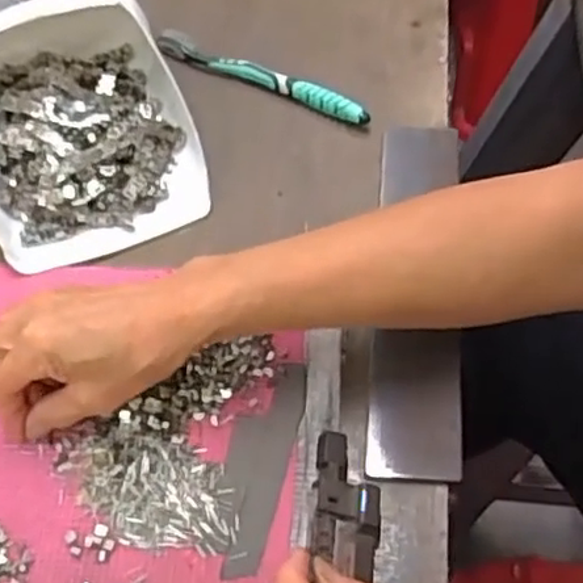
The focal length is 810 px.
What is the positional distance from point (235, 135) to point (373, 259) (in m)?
0.216

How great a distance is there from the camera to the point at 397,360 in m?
0.472

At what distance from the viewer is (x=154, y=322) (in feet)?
1.313

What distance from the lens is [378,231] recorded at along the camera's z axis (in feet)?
1.365

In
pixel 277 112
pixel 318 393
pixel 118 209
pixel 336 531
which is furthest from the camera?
pixel 277 112

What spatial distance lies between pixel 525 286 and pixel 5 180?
344 mm

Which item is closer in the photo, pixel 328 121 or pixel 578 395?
pixel 328 121

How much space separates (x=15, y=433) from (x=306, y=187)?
24.9cm

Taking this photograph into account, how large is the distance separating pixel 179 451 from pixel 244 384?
5.3 cm

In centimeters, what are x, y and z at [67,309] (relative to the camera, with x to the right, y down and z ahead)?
(-11.5, 0.9, 40.8)

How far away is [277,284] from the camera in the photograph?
0.405 metres

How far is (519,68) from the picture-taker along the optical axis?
2.886 feet

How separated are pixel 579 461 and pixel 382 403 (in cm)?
25.2

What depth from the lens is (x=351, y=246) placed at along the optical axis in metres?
0.412

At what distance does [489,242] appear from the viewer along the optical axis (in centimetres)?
40.0

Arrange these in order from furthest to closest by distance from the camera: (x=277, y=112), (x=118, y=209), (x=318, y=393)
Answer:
(x=277, y=112)
(x=118, y=209)
(x=318, y=393)

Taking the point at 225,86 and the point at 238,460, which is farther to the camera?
the point at 225,86

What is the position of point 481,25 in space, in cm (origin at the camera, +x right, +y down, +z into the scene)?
(31.7, -44.8, 141.2)

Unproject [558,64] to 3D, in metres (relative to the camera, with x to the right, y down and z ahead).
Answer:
(0.265, -0.226, 0.843)

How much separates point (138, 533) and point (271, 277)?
15.0cm

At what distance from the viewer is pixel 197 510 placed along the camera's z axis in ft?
1.374

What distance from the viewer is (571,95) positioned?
881mm
